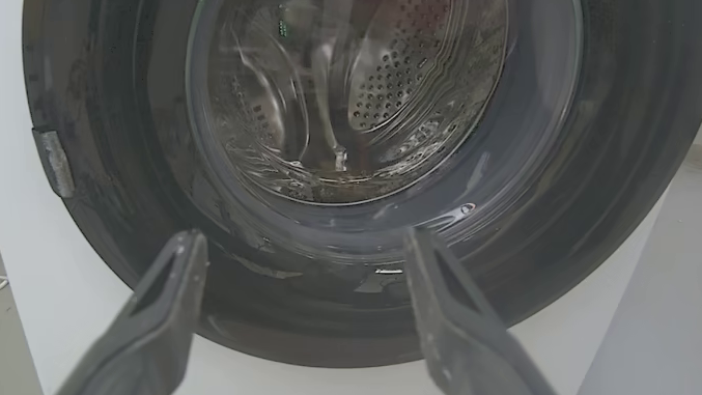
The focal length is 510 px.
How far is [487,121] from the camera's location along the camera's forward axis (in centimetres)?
47.0

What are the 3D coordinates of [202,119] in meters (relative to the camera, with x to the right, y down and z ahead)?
(-0.113, -0.059, 0.383)

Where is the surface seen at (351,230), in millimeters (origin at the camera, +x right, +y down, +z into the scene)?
(0, 31, 475)

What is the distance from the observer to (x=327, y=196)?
0.478m

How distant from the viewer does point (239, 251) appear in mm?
423

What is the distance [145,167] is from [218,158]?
0.207ft

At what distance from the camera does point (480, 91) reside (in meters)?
0.461

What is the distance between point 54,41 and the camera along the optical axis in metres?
0.300

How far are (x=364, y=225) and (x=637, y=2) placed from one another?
27.4 cm

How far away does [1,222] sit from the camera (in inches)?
14.53

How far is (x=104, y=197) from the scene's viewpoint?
35.2 cm

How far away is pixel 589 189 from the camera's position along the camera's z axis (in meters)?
0.445

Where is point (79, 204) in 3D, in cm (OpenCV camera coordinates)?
(-19.3, 0.5, 34.7)

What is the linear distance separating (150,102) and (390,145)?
222 millimetres

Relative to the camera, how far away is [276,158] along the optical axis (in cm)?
45.4

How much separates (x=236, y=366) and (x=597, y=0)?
1.443ft

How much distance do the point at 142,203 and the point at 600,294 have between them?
48.2 centimetres

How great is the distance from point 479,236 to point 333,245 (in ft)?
0.434
